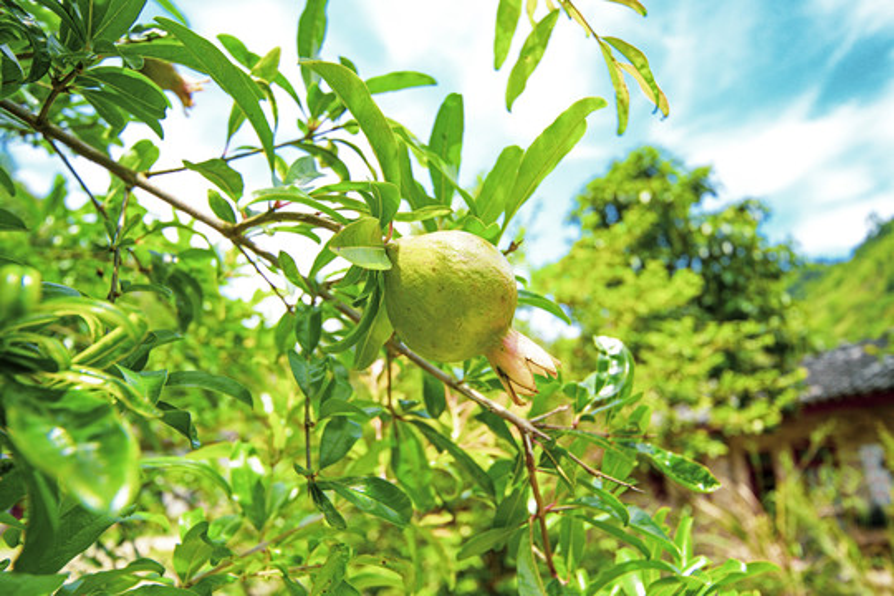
From where the picture was taken, the thin twig at column 538, row 504 is about 38.9 centimeters away.
The distance from the camera to the unripe green pomegranate is 32.2 centimeters.
The green leaf at column 227, row 80 lies at roughly 34.5 centimeters from the camera.
The distance from the camera to point column 610, row 398 comes out to 46.4 centimeters.
Between point column 426, row 310 and point column 608, row 368, the greater distance from the camera belongs to point column 608, row 368.
